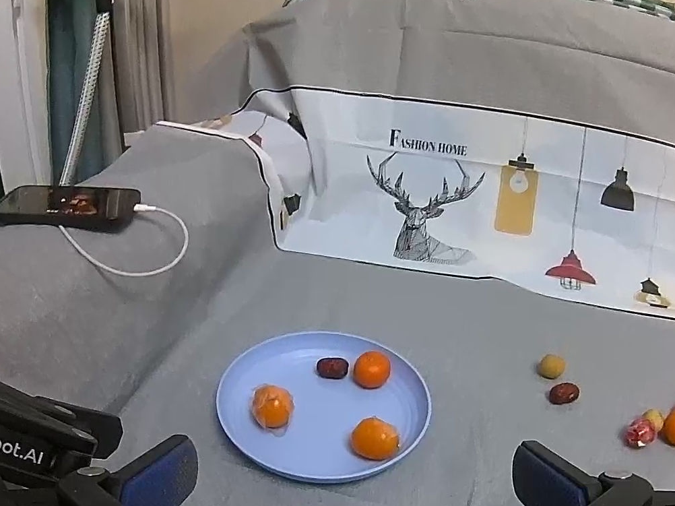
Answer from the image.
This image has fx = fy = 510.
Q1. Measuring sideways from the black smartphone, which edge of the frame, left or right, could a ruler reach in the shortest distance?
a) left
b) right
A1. a

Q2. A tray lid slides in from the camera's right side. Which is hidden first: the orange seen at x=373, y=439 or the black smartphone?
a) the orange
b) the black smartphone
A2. a

